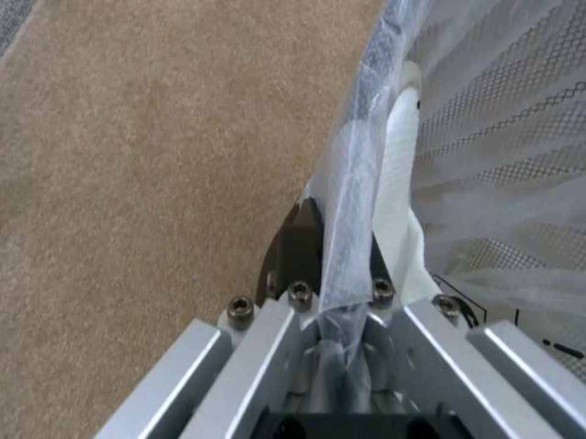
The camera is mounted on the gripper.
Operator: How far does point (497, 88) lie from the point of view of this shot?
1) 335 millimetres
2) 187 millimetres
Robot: 2)
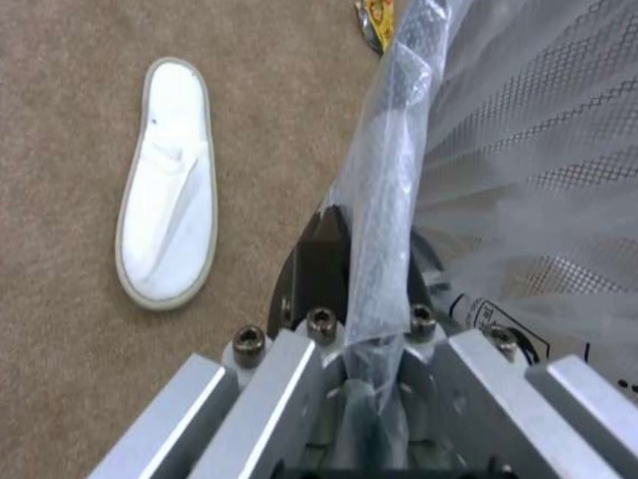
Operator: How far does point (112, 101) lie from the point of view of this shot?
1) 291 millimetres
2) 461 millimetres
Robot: 2)
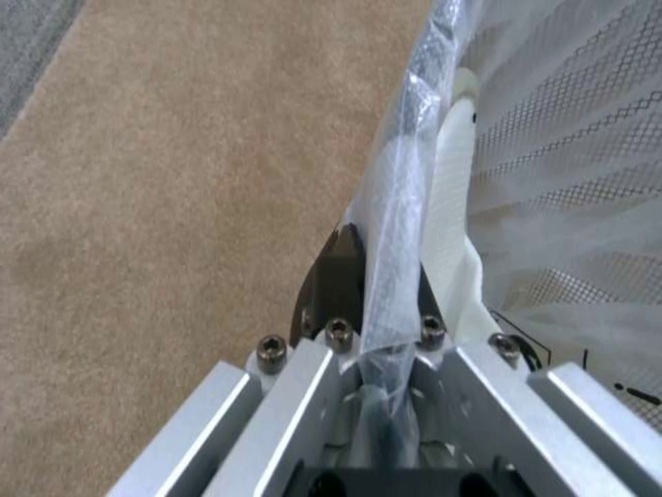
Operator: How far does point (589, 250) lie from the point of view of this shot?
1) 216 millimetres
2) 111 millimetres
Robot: 1)
